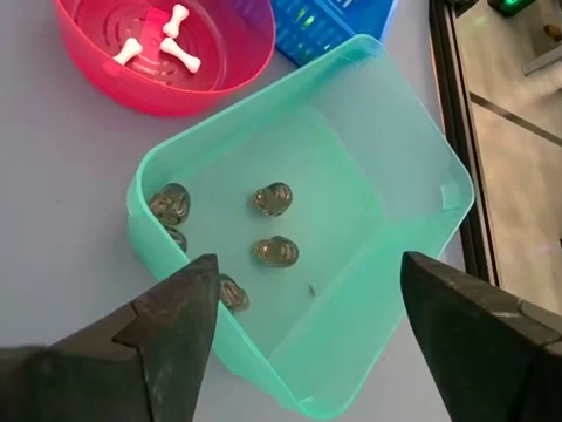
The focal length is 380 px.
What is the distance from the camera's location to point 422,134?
0.813 ft

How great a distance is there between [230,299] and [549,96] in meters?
3.395

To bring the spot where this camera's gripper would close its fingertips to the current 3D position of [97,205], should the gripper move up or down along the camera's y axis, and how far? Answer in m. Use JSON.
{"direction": "up", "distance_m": 0.021}

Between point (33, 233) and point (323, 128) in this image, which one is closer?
point (33, 233)

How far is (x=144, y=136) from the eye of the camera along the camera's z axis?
0.674 feet

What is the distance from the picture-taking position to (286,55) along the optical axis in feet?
0.918

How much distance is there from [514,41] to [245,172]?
3.217 metres

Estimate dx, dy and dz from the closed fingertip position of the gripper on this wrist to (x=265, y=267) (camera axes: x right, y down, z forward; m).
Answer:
(-0.017, 0.015, 0.115)

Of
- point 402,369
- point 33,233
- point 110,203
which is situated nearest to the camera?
point 33,233

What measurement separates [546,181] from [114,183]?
2809 mm

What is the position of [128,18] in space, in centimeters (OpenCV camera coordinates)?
(-8.9, -11.2, 21.6)

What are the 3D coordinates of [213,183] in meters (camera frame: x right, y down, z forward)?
(-0.039, -0.016, 0.220)

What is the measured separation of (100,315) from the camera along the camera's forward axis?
17.1 centimetres

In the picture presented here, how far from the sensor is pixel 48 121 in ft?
0.593

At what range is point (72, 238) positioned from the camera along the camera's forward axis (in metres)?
0.173

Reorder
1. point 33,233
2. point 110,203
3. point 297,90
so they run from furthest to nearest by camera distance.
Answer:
point 297,90 > point 110,203 > point 33,233

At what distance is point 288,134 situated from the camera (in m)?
0.262

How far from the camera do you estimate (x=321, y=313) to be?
230 mm

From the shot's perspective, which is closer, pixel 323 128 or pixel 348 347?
pixel 348 347

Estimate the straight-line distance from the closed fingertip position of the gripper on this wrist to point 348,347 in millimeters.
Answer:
90

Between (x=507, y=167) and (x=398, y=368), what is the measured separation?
226.5cm

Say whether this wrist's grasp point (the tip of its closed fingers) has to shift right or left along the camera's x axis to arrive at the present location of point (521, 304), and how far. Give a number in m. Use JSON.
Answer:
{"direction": "right", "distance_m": 0.038}

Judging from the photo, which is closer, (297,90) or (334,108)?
(297,90)

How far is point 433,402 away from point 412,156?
17.3 centimetres

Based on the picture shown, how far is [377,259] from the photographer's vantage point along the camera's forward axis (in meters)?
0.249

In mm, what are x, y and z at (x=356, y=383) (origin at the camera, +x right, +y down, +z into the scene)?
(31, 71, 156)

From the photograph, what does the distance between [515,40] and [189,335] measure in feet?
11.110
